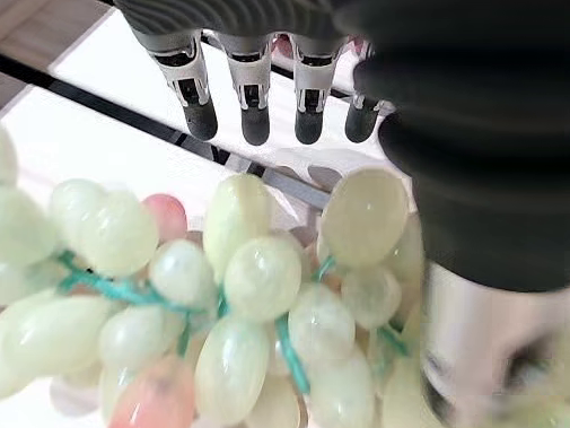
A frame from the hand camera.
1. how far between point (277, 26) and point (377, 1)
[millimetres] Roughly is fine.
Around 41 millimeters.
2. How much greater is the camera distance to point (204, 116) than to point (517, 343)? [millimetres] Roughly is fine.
I'd say 78 millimeters.
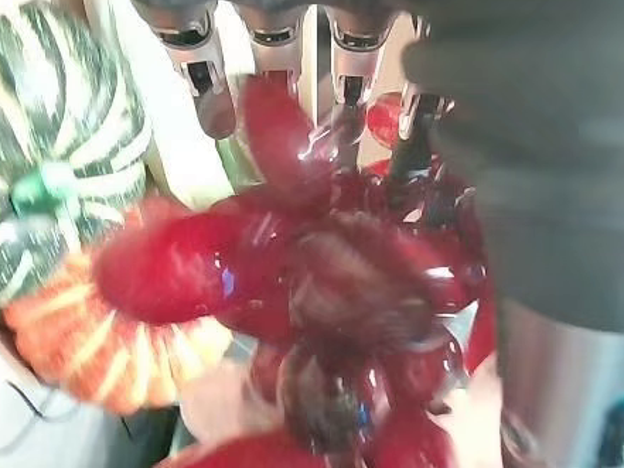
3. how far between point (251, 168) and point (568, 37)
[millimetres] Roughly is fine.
Around 98 millimeters.
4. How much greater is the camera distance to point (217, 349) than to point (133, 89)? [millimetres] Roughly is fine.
I'd say 116 millimeters.
